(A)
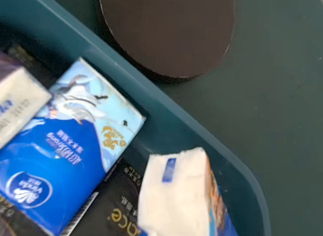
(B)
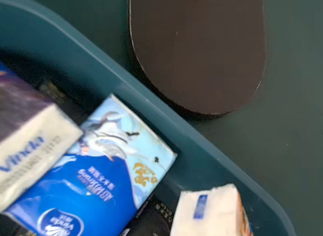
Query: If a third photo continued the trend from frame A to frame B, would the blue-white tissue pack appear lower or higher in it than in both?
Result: lower
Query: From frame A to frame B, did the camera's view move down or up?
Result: up
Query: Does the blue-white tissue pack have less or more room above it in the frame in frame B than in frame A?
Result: more
